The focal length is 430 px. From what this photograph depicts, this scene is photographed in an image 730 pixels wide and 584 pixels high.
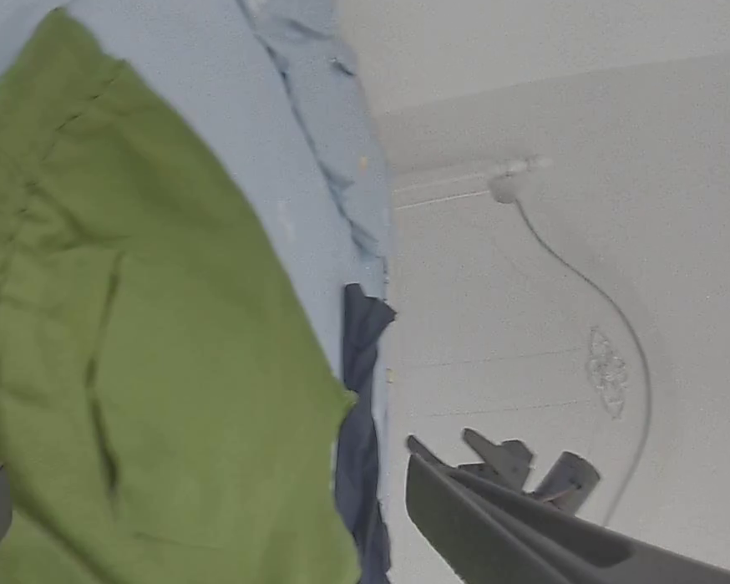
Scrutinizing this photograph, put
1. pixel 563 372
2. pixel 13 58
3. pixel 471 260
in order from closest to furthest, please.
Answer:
pixel 13 58
pixel 563 372
pixel 471 260

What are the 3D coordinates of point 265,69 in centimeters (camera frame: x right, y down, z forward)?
(-10.9, -27.3, 48.4)

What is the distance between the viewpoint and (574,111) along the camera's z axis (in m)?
1.60

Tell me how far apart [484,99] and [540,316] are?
40.20 inches

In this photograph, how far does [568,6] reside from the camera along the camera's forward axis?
1498mm

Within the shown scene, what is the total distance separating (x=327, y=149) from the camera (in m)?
0.69

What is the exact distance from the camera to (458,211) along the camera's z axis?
140.4 centimetres

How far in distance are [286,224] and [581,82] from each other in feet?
5.74

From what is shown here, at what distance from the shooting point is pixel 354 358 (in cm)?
66.4

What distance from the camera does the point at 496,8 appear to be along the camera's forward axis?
1494 millimetres

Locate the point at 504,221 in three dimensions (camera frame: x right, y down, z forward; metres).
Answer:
(0.429, -0.204, 1.345)

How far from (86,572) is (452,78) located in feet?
6.45

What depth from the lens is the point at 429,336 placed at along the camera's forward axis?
3.962 ft

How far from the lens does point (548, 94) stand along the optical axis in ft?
5.52

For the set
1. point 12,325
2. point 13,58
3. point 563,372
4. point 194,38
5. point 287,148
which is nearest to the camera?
point 12,325

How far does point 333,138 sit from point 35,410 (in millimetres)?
648

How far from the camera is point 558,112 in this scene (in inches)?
63.47

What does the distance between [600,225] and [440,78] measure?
899mm

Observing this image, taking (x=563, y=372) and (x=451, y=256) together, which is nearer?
(x=563, y=372)

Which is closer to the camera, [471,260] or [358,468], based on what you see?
[358,468]

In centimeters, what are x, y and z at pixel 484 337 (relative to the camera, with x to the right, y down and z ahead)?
(31.6, 11.7, 117.6)

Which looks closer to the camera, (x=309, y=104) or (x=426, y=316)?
(x=309, y=104)

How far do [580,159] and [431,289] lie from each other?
72.6cm
